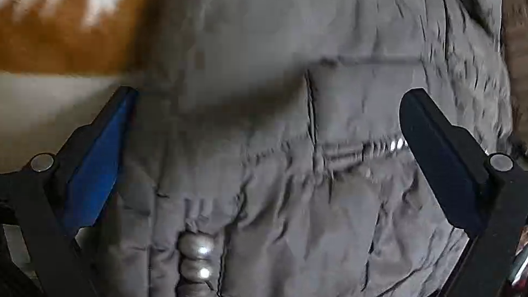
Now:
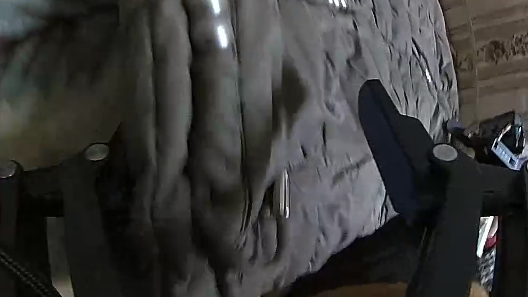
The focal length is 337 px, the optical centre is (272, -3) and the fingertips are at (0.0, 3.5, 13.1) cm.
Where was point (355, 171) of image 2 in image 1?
[390, 293]
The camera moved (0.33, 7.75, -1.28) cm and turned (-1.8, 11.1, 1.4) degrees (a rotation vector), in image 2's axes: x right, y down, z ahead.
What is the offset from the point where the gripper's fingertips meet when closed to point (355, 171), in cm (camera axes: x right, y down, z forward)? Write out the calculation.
Match in image 1: (390, 293)
Lens distortion: too large to triangulate
Estimated depth ≈ 16.5 cm
Right of the camera ≈ 4.6 cm
Down from the camera ≈ 9.7 cm
From the fingertips = (right, down, depth) - fingertips = (4.6, 9.7, 16.5) - (0.0, 3.5, 13.1) = (4.6, 6.2, 3.4) cm
Would the fingertips close on that exact spot? no
